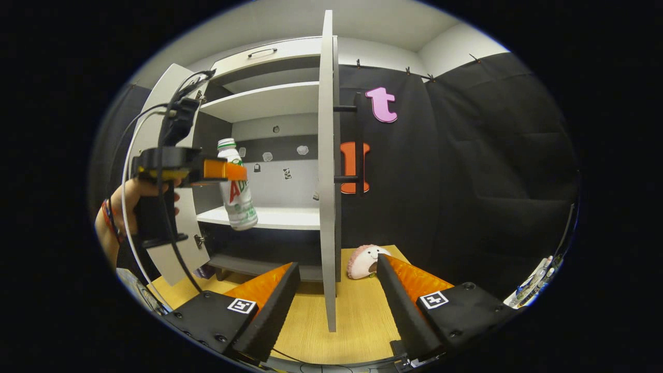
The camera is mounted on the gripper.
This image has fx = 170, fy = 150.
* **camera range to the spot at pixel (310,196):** 0.698 meters
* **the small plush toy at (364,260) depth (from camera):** 0.608 meters
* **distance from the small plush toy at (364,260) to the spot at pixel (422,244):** 0.562 meters
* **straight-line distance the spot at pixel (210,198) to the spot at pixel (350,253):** 0.765 meters
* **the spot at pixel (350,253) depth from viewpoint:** 0.860 meters
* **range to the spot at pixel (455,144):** 0.728 meters
